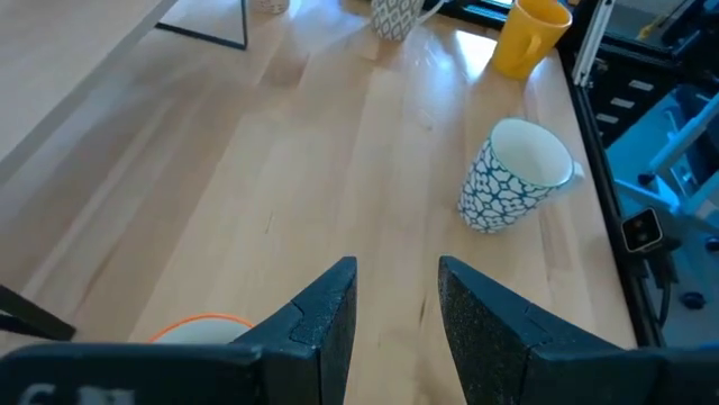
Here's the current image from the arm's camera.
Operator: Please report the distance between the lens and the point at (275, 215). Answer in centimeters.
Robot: 37.4
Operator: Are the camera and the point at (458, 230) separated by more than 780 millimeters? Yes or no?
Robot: no
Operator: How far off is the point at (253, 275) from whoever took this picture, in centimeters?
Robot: 33.5
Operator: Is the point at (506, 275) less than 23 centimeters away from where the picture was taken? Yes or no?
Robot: no
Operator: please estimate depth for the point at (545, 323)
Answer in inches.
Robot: 2.6
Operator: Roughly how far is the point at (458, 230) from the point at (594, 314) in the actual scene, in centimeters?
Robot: 16.6
